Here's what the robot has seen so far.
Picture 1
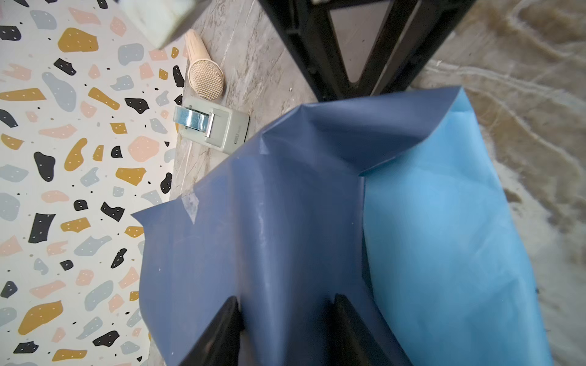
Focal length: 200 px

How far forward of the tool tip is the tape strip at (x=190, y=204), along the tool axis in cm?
7.1cm

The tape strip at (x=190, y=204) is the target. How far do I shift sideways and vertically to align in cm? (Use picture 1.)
7.1cm to the left and 1.4cm up

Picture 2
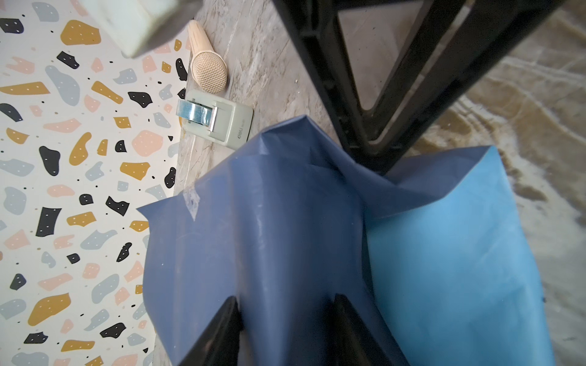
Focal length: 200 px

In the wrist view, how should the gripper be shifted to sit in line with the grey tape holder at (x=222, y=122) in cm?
7.3cm to the left and 5.1cm up

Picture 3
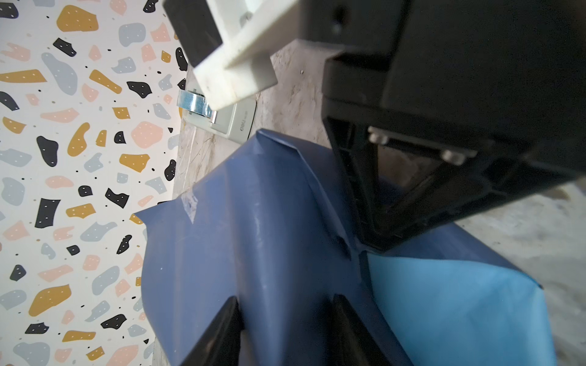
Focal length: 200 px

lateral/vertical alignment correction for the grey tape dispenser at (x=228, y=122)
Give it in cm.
6.5cm to the left and 5.2cm up

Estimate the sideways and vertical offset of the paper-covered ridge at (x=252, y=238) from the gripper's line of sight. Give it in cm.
1.3cm to the left and 3.8cm up

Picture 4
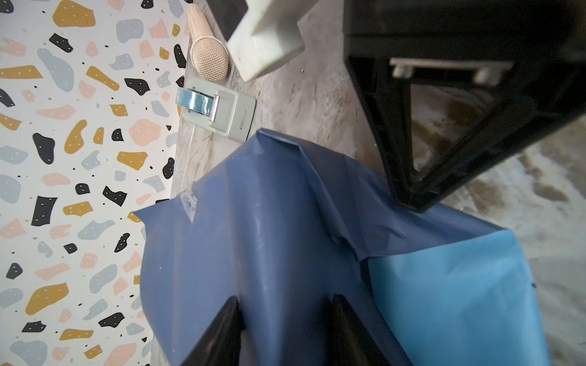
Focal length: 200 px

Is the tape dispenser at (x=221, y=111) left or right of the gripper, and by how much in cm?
7.1cm to the left

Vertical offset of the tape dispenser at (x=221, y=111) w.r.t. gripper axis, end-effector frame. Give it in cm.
6.3cm up

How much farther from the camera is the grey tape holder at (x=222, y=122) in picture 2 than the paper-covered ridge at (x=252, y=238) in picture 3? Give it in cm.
15.2cm

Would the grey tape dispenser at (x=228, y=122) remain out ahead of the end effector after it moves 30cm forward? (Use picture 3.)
nope

